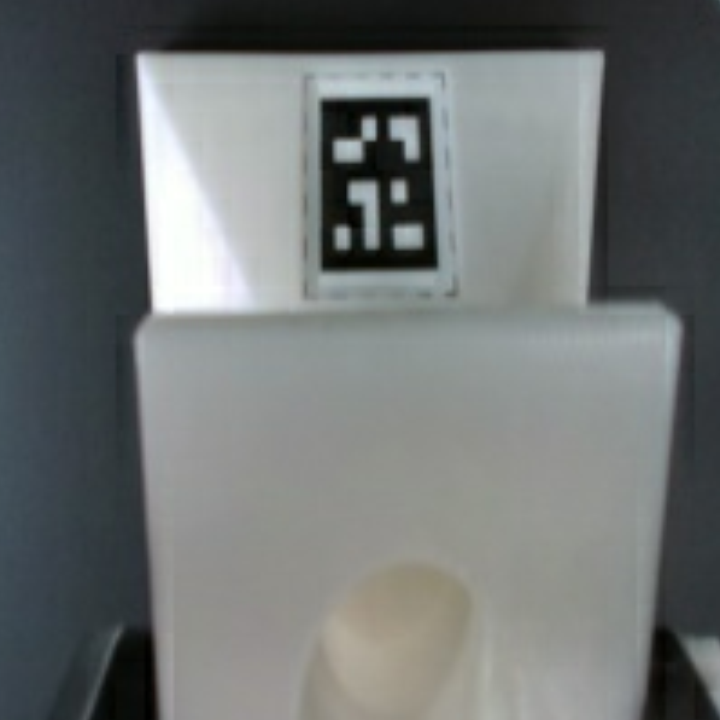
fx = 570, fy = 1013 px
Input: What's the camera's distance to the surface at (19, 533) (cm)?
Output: Roughly 12.9 cm from the viewpoint.
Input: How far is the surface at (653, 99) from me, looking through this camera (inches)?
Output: The depth is 4.8 in.
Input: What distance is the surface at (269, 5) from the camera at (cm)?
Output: It's roughly 11.5 cm from the lens.
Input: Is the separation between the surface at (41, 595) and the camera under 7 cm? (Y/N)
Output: N.
